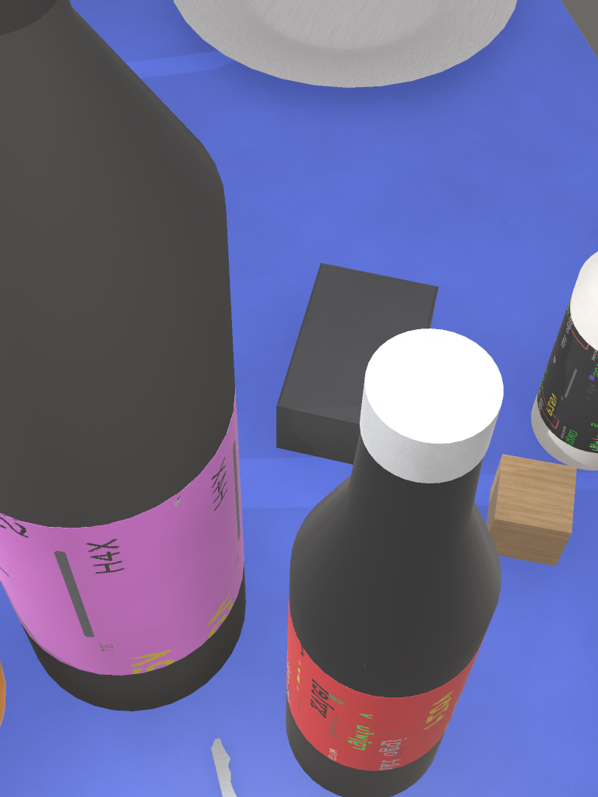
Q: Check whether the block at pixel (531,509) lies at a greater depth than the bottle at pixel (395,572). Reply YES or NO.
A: YES
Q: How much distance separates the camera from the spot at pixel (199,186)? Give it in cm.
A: 26.1 centimetres
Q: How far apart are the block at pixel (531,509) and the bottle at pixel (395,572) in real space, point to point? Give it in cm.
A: 18.4 centimetres
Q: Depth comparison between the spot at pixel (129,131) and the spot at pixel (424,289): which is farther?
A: the spot at pixel (424,289)
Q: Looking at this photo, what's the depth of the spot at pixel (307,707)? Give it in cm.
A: 36.8 centimetres
